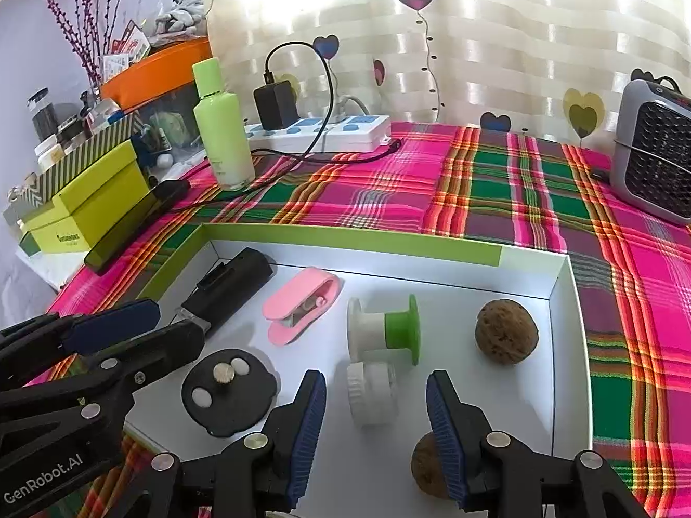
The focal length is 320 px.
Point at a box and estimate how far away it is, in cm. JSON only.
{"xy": [114, 188], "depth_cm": 32.3}
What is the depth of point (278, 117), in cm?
36.4
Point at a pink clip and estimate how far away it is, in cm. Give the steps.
Pixel: (310, 294)
Edge pixels: (268, 329), (331, 274)
Size in the image = sqrt((331 - 268)**2 + (329 - 274)**2) = 84 px
True size ~ 4.6 cm
Depth = focal length * true size / size in the image = 320 * 4.6 / 84 = 17.5 cm
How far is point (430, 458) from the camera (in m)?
0.10
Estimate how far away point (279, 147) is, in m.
0.36
